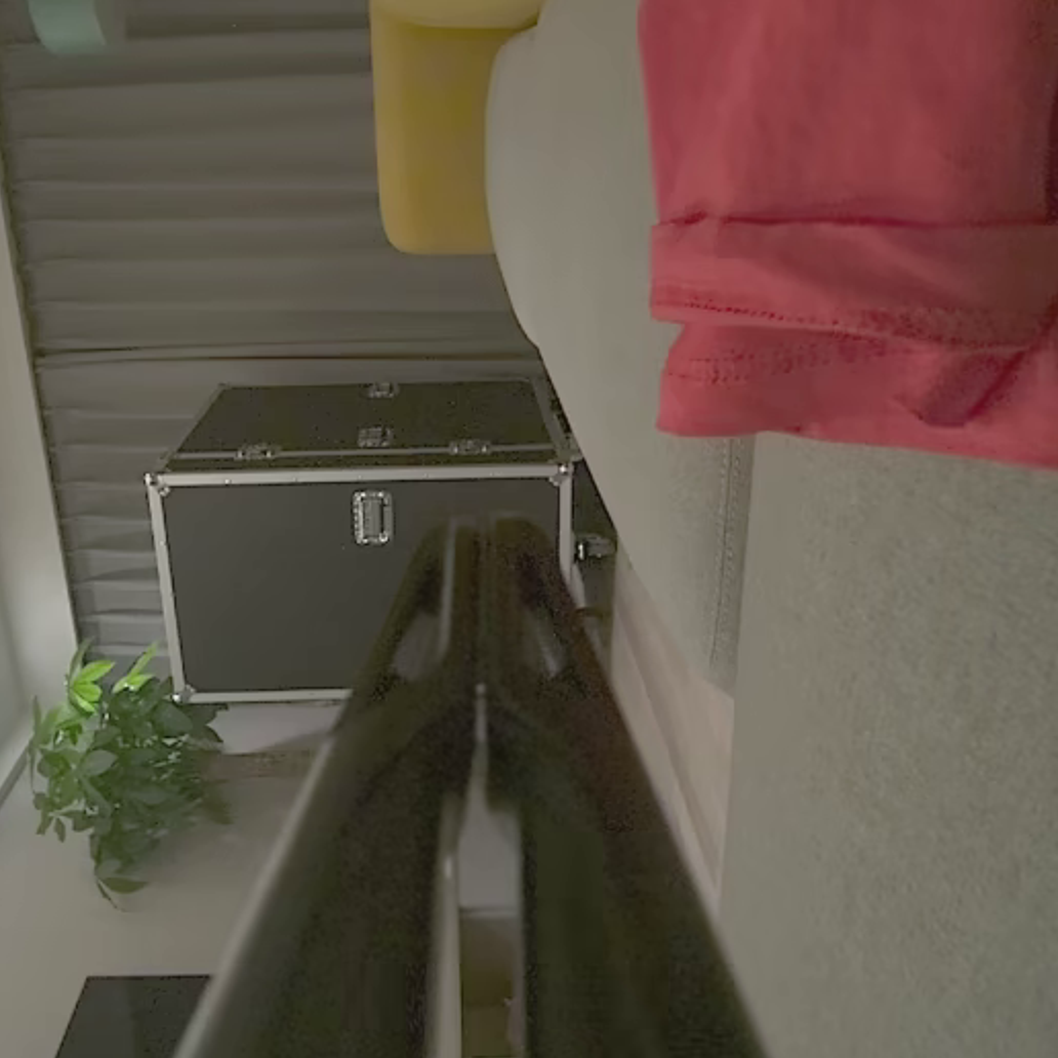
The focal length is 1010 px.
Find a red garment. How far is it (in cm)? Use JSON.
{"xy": [905, 253], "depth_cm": 14.0}
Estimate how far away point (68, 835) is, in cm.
356.3
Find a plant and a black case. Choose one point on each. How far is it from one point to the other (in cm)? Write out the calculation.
Plant: at (119, 745), depth ~ 332.8 cm
Black case: at (320, 474), depth ~ 274.8 cm
Gap across the image ~ 117.1 cm
Depth gap = 332.8 - 274.8 = 58.0 cm
Distance = sqrt(gap across the image**2 + depth gap**2) = sqrt(117.1**2 + 58.0**2) = 130.7 cm
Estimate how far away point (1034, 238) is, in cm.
13.3
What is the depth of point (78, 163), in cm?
354.2
